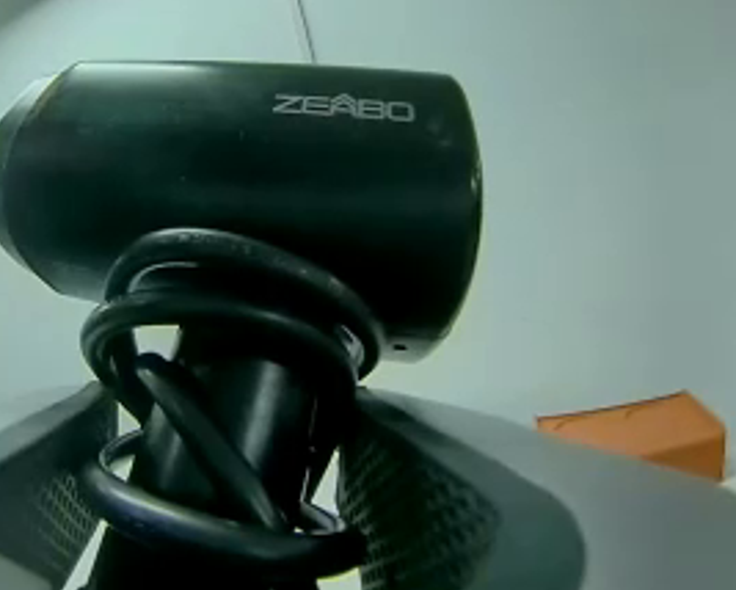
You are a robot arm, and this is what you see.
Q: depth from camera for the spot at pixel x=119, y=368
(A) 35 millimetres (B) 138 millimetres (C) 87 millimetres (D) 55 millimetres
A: C
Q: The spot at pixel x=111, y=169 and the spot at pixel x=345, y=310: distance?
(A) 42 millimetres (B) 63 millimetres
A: B
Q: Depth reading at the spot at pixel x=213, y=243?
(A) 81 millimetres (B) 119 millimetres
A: A
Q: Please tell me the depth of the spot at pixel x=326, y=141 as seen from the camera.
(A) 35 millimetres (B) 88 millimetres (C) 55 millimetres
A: B
